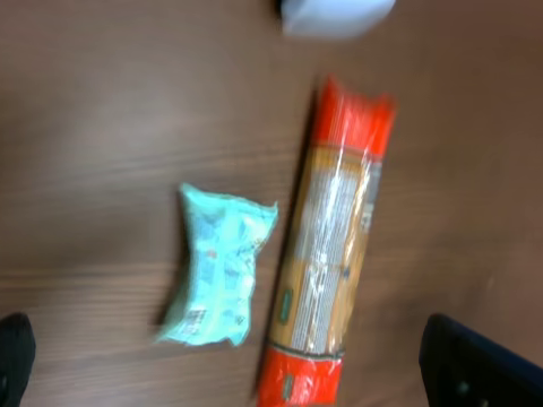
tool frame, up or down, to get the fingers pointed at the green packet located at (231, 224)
Down.
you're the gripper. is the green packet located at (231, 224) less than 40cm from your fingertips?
Yes.
